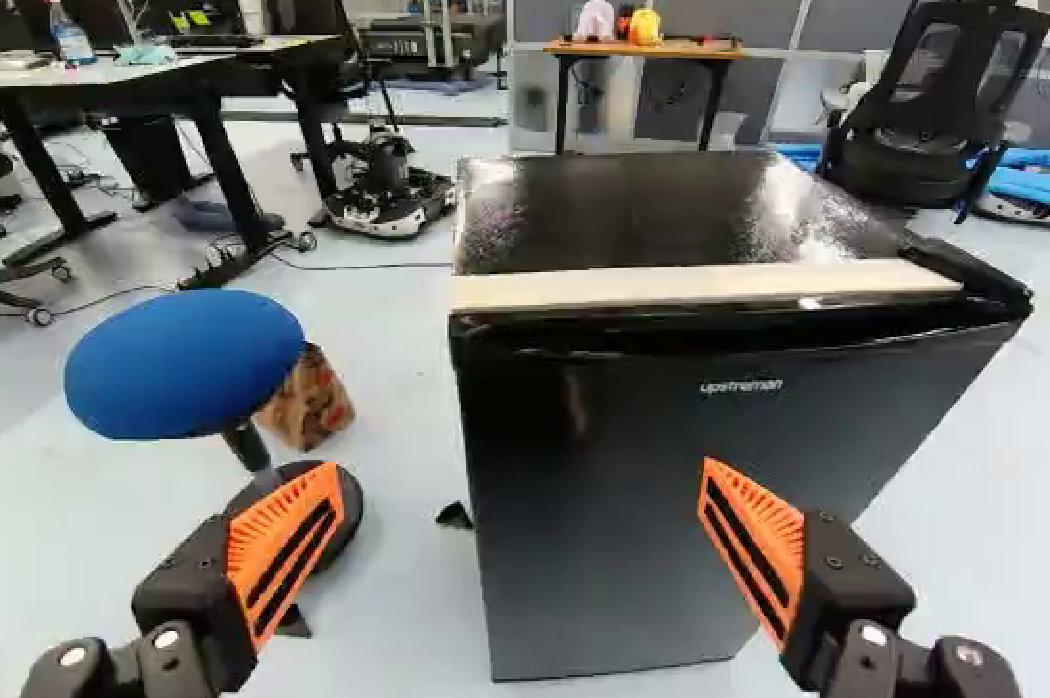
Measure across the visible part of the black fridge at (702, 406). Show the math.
Real size ≈ 44.9 cm
Opposite edges: (458, 423), (966, 388)
Apparent size = √((966 − 458)² + (423 − 388)²) = 509 px
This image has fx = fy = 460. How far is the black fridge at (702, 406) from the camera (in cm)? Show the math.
Distance = focal length × real size / apparent size = 460 × 44.9 / 509 = 40.6 cm
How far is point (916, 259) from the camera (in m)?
0.40
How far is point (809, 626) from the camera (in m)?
0.11
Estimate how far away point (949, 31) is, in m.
1.32
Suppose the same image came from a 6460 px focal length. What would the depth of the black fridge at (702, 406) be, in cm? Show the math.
Distance = focal length × real size / apparent size = 6460 × 44.9 / 509 = 569.9 cm
